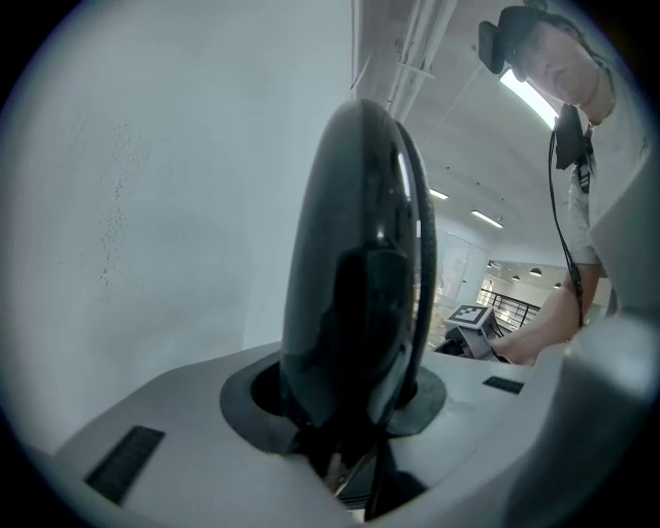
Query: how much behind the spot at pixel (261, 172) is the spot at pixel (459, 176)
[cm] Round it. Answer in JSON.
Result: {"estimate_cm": 255}
